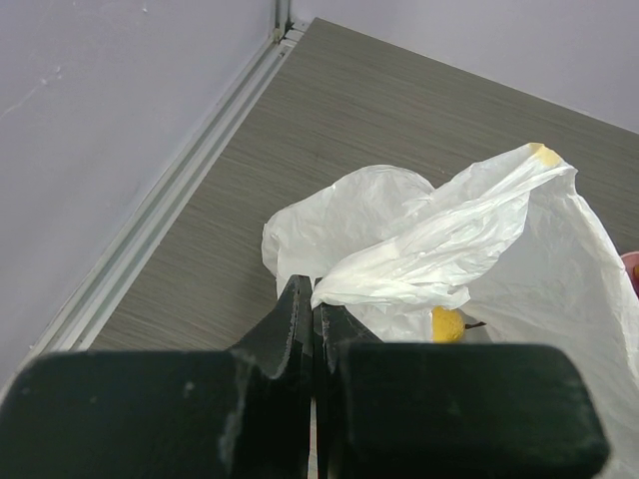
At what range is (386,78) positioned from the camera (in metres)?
0.606

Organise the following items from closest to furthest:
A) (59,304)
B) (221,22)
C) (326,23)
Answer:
(59,304) < (221,22) < (326,23)

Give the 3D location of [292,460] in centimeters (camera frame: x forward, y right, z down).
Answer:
(7.4, -0.5, 4.1)

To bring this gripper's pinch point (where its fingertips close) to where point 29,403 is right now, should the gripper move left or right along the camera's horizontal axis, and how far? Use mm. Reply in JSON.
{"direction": "left", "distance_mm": 20}

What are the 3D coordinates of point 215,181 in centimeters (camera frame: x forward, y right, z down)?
(48.3, -13.0, -7.5)

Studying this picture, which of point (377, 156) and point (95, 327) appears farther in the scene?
point (377, 156)

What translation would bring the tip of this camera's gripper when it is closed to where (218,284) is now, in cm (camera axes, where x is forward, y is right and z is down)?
(27.2, -10.6, 2.8)

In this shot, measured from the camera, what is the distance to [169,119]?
0.497 metres

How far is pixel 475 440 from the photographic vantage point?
0.098 feet

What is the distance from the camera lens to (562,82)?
600 millimetres

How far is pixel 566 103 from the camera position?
622 mm

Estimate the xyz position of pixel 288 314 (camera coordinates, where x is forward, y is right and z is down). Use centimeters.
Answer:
(10.5, -0.9, 2.0)

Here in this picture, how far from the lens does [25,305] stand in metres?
0.385

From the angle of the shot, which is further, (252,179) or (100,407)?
(252,179)

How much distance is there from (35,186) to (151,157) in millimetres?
163

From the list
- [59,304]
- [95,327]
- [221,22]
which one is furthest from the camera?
[221,22]

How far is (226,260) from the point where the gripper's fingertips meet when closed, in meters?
0.303

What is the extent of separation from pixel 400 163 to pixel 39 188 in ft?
1.341

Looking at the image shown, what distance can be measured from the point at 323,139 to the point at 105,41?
27.4 cm

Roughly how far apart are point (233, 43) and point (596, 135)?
0.573m

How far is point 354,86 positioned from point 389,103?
5.9cm

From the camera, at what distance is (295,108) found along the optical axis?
1.822 feet

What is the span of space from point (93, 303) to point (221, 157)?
0.226 m

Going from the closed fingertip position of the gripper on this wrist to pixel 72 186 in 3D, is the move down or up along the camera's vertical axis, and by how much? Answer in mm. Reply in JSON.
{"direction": "up", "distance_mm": 73}

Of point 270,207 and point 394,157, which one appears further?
point 394,157

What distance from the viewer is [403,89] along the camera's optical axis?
0.600 metres

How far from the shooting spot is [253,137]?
0.522 meters
